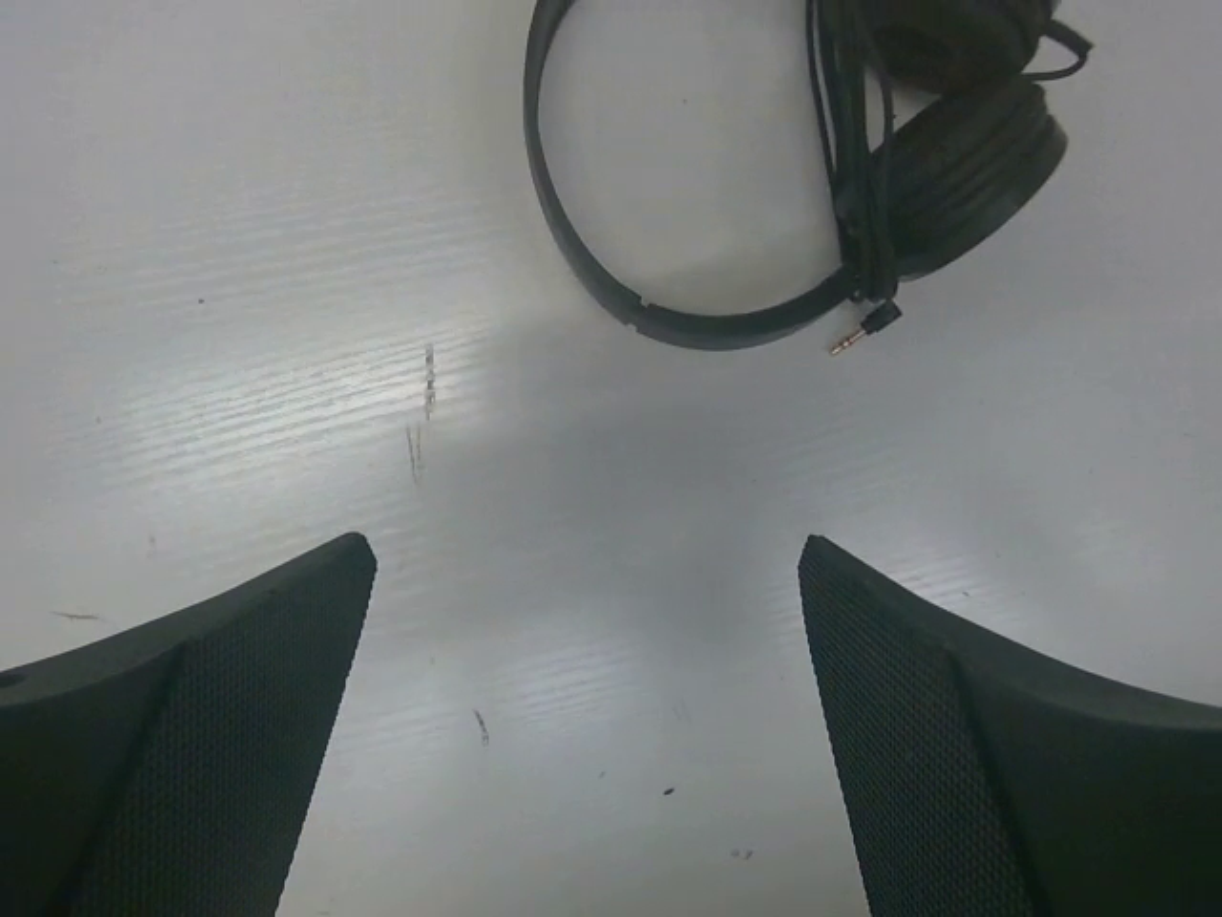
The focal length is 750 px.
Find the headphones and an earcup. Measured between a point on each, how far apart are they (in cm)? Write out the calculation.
Headphones: at (919, 199), depth ≈ 22.5 cm
Earcup: at (940, 46), depth ≈ 23.2 cm
Difference across the image ≈ 5.2 cm
Depth difference = 23.2 - 22.5 = 0.7 cm
Distance = √(difference across the image² + depth difference²) = √(5.2² + 0.7²) = 5.2 cm
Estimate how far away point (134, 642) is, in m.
0.09
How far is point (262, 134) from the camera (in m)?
0.25
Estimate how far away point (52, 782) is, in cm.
6.5
